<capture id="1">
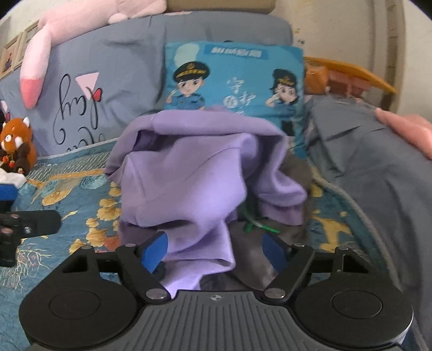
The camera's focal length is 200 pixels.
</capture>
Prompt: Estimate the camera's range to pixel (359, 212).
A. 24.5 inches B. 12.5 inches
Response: B

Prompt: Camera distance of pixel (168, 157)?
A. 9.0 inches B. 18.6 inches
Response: A

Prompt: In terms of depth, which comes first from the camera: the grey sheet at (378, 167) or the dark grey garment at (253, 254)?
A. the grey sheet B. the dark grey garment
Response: B

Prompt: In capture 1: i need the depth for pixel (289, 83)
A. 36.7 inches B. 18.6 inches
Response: B

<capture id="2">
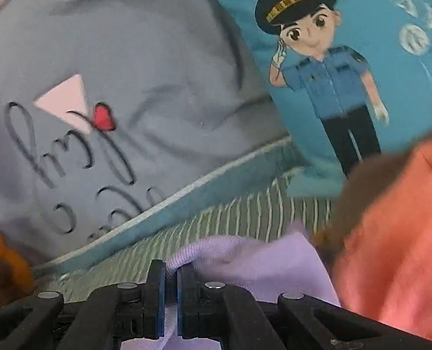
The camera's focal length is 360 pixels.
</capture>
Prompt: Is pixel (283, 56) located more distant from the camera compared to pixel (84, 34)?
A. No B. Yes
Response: A

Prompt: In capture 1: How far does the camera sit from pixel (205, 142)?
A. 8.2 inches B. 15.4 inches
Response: A

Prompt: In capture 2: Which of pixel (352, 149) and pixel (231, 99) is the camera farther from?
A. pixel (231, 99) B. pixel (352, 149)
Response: A

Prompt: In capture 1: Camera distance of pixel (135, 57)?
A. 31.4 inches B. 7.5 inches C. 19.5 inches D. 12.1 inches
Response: C

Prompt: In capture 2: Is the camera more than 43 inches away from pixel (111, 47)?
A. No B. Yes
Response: A

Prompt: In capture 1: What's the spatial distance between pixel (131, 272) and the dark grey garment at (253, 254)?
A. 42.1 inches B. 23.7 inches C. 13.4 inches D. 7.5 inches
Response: D

